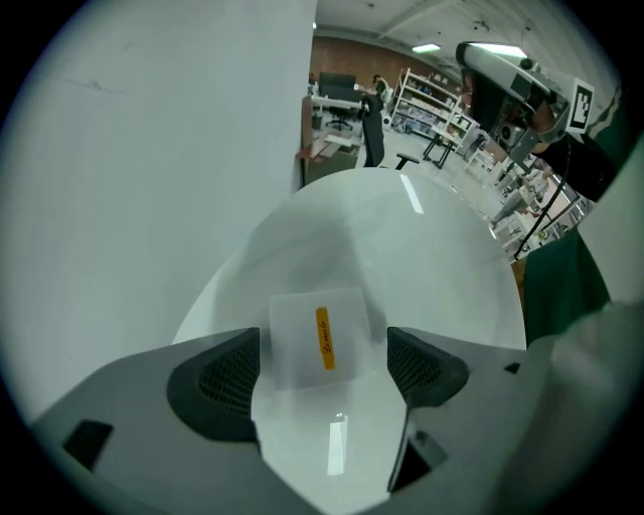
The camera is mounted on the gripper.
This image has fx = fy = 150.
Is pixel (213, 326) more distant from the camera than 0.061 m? Yes.
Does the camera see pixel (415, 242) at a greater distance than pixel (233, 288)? Yes.
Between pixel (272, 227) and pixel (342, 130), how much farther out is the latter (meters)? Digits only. 2.677
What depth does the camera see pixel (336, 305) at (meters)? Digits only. 0.104
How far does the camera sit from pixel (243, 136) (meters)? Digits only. 0.260
